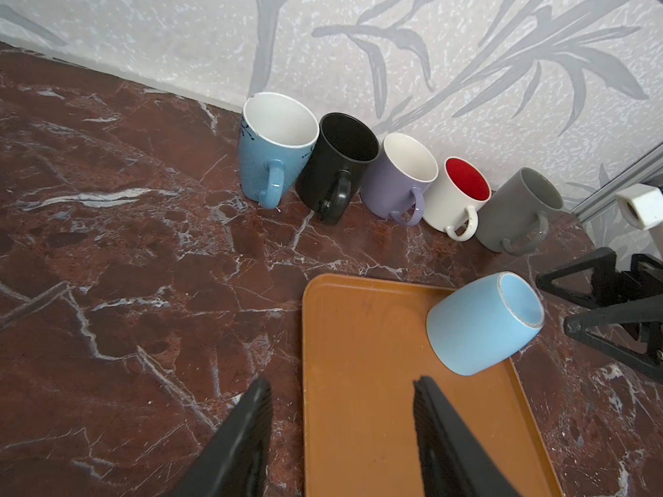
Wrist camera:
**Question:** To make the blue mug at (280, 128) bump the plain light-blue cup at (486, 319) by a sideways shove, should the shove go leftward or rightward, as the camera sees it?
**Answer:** rightward

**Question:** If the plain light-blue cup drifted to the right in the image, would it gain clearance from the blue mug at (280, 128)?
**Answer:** yes

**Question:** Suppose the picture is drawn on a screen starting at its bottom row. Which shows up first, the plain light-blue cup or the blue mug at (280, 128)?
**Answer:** the plain light-blue cup

